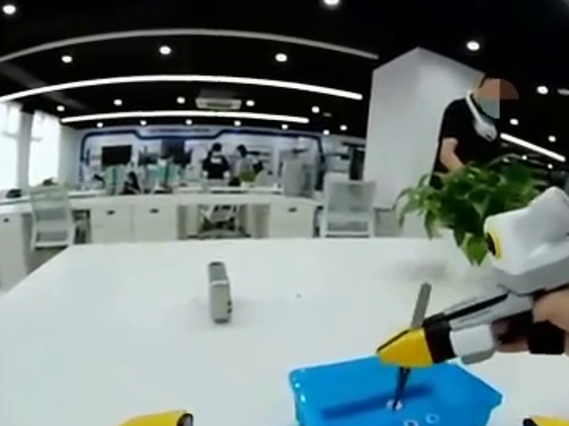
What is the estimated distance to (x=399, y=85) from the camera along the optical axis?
334.4 centimetres

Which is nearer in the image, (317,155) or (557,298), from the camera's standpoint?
(557,298)

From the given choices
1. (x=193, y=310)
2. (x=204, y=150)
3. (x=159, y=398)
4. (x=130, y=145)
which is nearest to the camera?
(x=159, y=398)

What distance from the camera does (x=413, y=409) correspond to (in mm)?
278

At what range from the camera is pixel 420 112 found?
9.856ft

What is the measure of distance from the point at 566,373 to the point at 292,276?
593 millimetres

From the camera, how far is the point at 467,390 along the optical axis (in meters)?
0.252

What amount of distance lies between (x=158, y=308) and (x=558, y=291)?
1.881ft

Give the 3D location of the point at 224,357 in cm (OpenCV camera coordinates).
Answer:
(-8.4, 18.0, 39.7)

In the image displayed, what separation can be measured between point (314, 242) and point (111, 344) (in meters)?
0.834

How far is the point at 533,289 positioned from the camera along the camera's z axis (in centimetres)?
18.3

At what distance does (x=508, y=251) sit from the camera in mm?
205

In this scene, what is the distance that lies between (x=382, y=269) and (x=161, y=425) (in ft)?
2.652

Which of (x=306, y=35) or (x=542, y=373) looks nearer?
(x=542, y=373)

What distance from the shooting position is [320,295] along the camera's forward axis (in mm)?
632

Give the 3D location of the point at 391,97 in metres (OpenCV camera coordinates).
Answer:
(1.141, -1.344, 3.474)

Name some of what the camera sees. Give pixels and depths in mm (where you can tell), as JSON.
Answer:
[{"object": "white table", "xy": [74, 368]}, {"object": "small grey box", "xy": [219, 294], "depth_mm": 495}, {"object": "tweezers", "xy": [420, 305]}]

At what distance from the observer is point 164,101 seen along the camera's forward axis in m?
5.606
